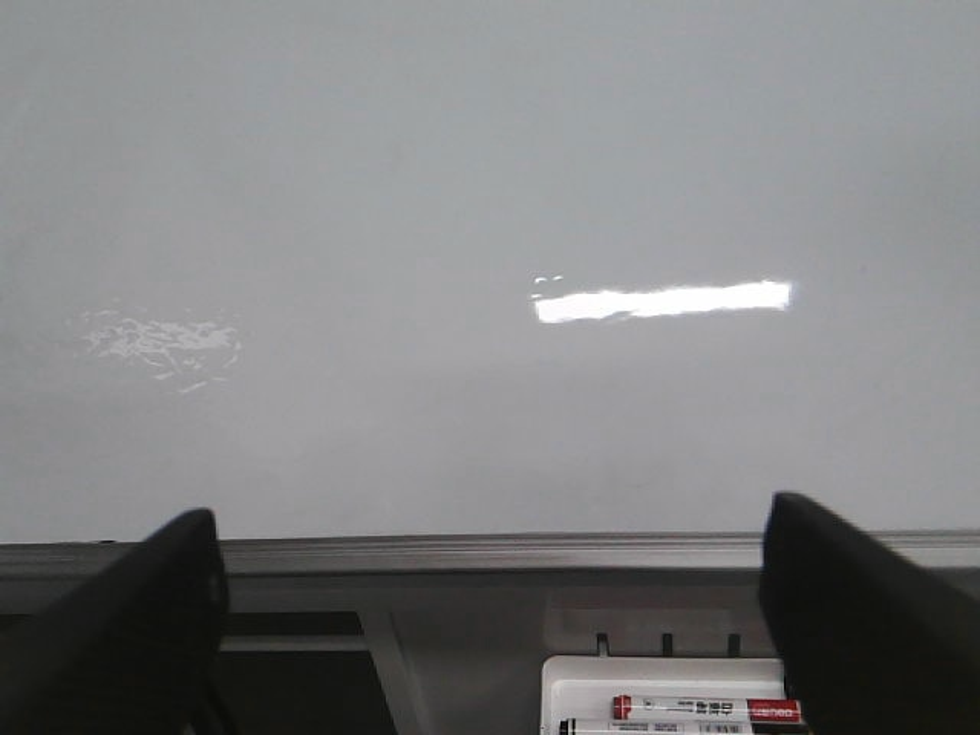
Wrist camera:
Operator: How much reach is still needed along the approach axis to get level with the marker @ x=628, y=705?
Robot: Approximately 251 millimetres
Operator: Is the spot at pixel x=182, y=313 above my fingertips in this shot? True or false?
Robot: True
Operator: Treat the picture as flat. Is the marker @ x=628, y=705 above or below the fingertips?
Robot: Below
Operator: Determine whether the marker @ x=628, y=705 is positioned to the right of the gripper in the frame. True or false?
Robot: True
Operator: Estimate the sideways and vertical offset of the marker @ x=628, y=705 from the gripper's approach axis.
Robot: 83 millimetres to the right, 288 millimetres down
